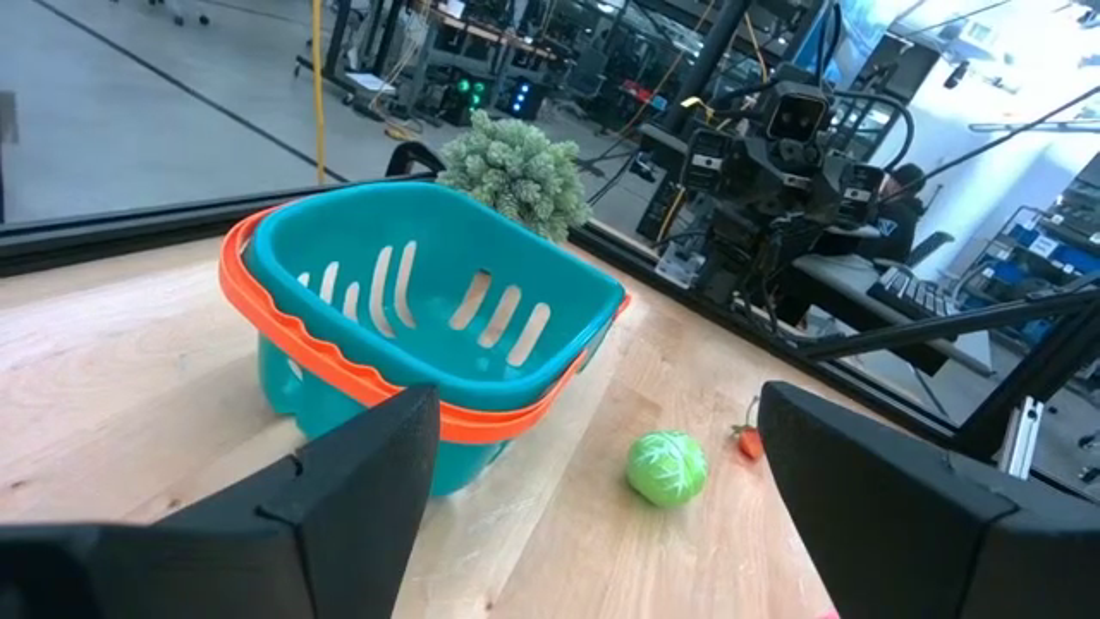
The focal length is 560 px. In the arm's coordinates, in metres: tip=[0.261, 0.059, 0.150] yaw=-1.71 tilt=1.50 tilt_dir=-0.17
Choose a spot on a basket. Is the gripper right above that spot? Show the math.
Basket: at (349, 349)
Spot straight below the gripper: below the picture
Gap right in the picture ≈ -0.067 m
Gap up in the picture ≈ 0.104 m
Picture right, in the arm's axes = (cos(yaw), sin(yaw)) = (cos(-1.71), sin(-1.71)) = (-0.139, -0.990)
Picture up, in the arm's axes = (-sin(yaw), cos(yaw)) = (0.990, -0.139)
Move = gap right * picture right + gap up * picture up = -0.067 * (-0.139, -0.990) + 0.104 * (0.990, -0.139) = (0.112, 0.052) m
New position = tip + move = (0.261, 0.059) + (0.112, 0.052) = (0.373, 0.111) m
Length of the move = sqrt(0.112^2 + 0.052^2) = 0.123 m
Lined up (within 0.02 m)? 0.123 >= 0.02, so no
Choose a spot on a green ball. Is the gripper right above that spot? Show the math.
Green ball: at (666, 466)
Spot straight below the gripper: below the picture
Gap right in the picture ≈ 0.119 m
Gap up in the picture ≈ 0.179 m
Picture right, in the arm's axes = (cos(yaw), sin(yaw)) = (cos(-1.71), sin(-1.71)) = (-0.139, -0.990)
Picture up, in the arm's axes = (-sin(yaw), cos(yaw)) = (0.990, -0.139)
Move = gap right * picture right + gap up * picture up = 0.119 * (-0.139, -0.990) + 0.179 * (0.990, -0.139) = (0.161, -0.143) m
New position = tip + move = (0.261, 0.059) + (0.161, -0.143) = (0.422, -0.084) m
Length of the move = sqrt(0.161^2 + (-0.143)^2) = 0.215 m
Lined up (within 0.02 m)? 0.215 >= 0.02, so no
